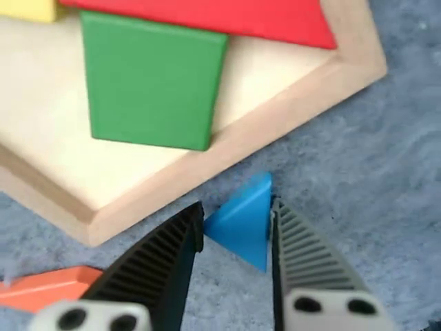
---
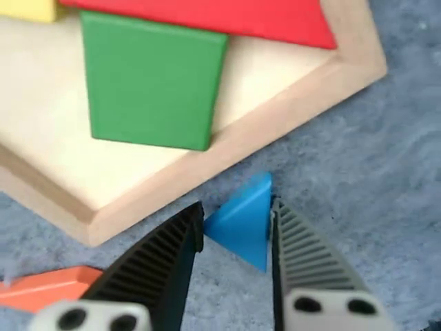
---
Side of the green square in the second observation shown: left.
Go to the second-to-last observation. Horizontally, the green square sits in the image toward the left.
